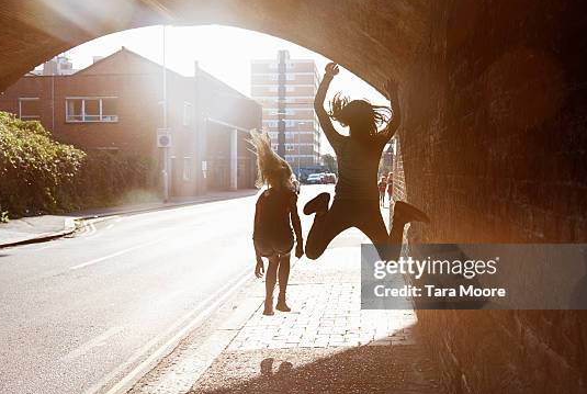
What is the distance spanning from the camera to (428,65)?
5730 millimetres

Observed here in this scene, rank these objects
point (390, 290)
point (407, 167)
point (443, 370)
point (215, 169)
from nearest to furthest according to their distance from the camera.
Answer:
point (443, 370) → point (407, 167) → point (390, 290) → point (215, 169)

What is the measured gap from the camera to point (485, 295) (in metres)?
3.49

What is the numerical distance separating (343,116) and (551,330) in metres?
2.30

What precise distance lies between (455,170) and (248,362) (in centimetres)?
261

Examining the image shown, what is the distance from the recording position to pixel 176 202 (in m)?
36.9

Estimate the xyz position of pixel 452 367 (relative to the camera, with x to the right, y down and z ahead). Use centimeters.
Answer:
(111, 119, 453)

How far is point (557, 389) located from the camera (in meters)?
2.28

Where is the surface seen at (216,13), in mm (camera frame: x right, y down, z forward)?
(-1283, -3063, 10903)

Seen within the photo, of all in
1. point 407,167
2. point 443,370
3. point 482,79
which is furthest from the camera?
point 407,167

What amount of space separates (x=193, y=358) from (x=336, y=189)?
262cm

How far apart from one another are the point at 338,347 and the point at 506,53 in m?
3.91

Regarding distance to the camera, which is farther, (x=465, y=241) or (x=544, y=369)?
(x=465, y=241)

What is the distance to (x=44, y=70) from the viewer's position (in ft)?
238

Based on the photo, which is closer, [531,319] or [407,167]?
[531,319]

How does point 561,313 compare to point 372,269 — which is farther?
point 372,269

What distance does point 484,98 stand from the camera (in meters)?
3.50

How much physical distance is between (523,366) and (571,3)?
1.47 metres

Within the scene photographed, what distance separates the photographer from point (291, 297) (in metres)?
8.87

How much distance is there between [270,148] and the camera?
18.8 ft

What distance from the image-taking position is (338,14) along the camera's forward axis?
25.6 feet

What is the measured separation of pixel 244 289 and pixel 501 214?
283 inches

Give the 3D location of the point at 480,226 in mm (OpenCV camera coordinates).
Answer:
(1042, 166, 3619)
